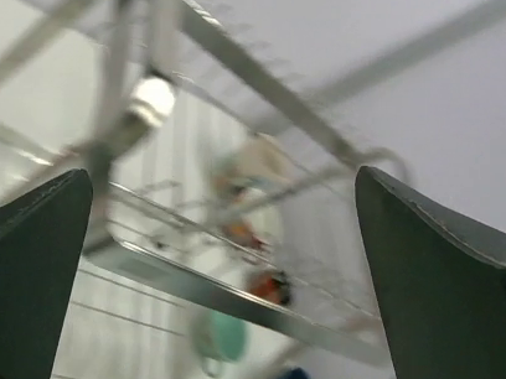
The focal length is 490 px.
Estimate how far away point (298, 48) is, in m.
1.007
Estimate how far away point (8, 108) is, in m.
0.679
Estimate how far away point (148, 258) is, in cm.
25.7
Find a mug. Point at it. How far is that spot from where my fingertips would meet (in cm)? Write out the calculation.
Where the fingertips would meet: pixel (221, 180), depth ≈ 14.9 cm
Mug: pixel (218, 333), depth ≈ 73.4 cm
Ahead = object depth − fingertip depth = 73.4 − 14.9 = 58.5 cm
Right of the fingertips ≈ 0.0 cm
Down from the fingertips ≈ 30.9 cm
Distance = √(ahead² + right² + down²) = √(58.5² + 0.0² + 30.9²) = 66.2 cm
